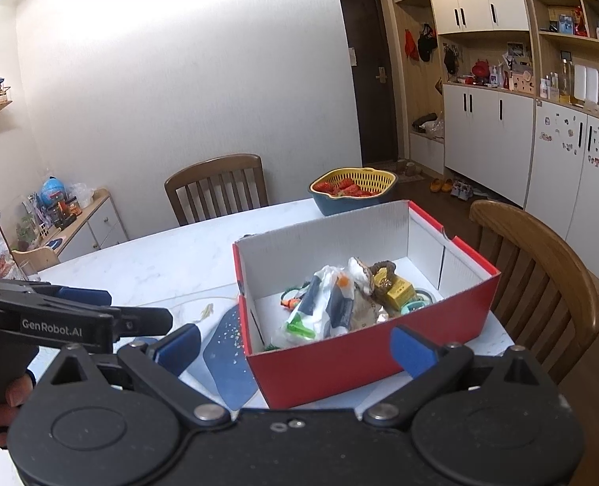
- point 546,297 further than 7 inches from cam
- Yep.
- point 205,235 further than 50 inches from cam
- Nope.
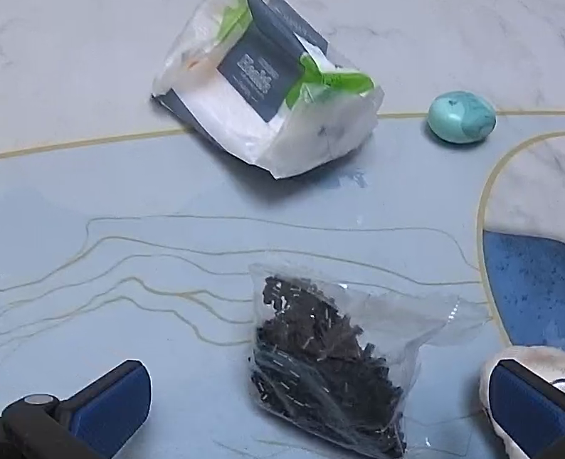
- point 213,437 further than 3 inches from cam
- Yep.
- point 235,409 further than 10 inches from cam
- Nope.
